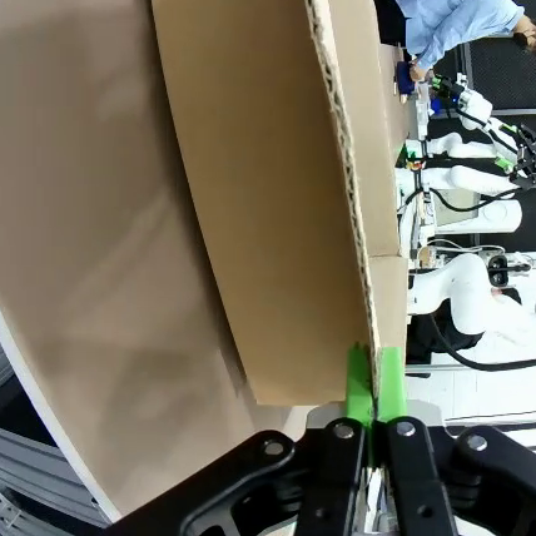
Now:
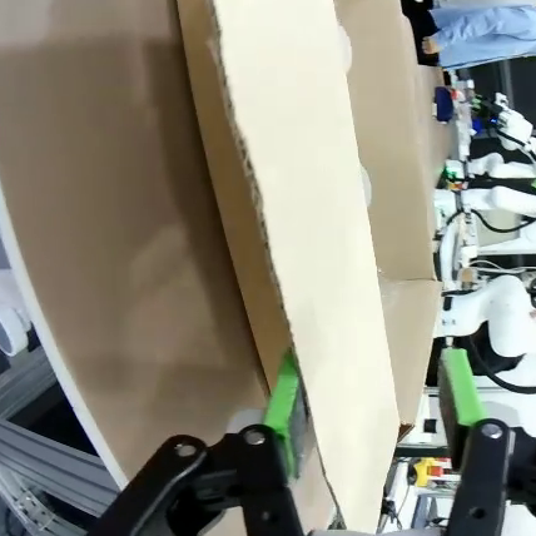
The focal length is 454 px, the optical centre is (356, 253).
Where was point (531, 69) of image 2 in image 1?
[492, 50]
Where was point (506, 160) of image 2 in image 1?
[465, 140]
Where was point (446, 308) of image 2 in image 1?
[409, 286]
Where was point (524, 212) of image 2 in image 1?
[483, 191]
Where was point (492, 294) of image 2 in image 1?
[453, 273]
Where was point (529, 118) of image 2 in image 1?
[489, 98]
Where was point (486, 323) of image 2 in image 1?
[448, 301]
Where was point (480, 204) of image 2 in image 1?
[439, 183]
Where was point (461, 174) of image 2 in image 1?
[420, 154]
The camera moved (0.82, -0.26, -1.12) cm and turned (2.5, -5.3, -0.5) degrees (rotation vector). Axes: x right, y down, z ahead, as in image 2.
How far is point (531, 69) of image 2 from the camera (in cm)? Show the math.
Match in image 1: (492, 50)
Lens distortion: too large to triangulate
Estimated depth ~ 434.4 cm
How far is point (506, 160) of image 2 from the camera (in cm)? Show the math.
Match in image 1: (465, 140)
Lens distortion: too large to triangulate
Estimated depth ~ 325.6 cm
